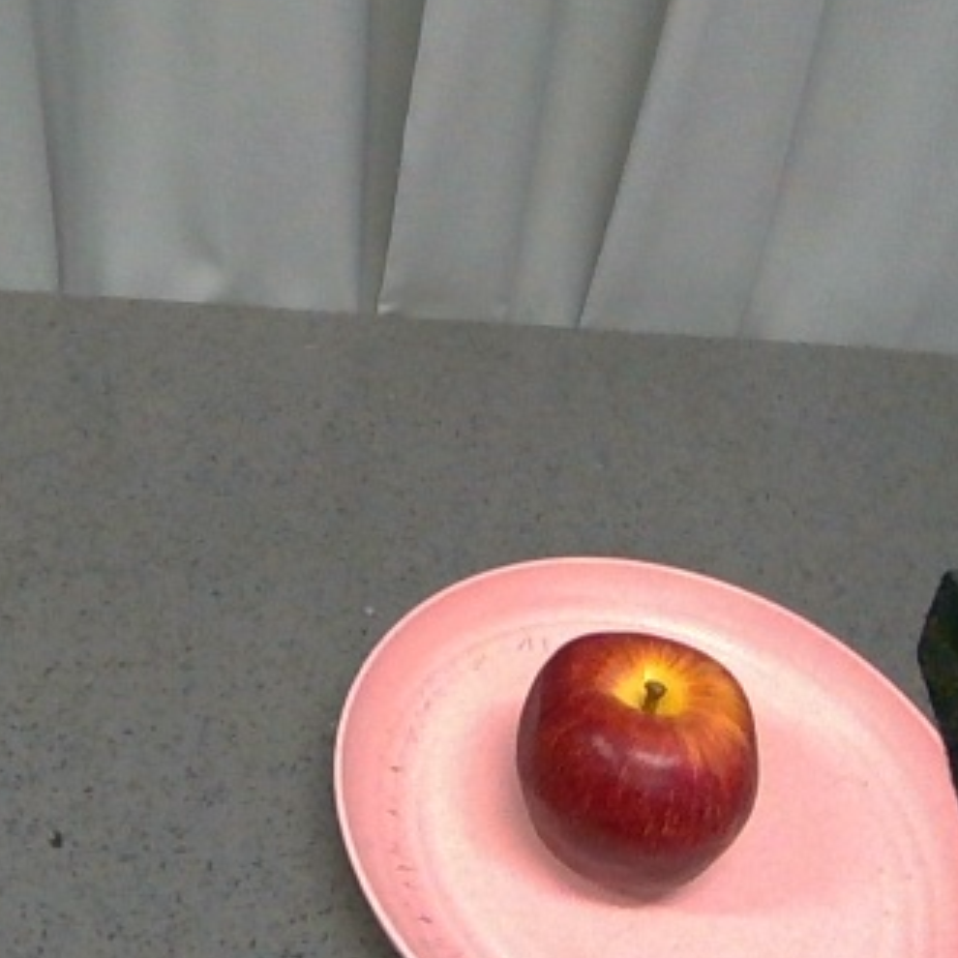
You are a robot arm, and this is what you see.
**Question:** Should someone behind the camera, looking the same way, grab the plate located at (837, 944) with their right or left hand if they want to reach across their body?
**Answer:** left

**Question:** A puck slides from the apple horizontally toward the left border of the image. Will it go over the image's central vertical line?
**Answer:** yes

